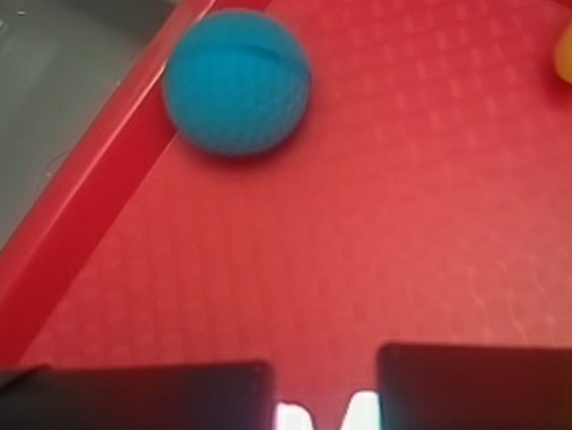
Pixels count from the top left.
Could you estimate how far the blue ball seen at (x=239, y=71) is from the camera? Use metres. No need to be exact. 0.17 metres
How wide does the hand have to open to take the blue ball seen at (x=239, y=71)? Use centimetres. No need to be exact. 4 centimetres
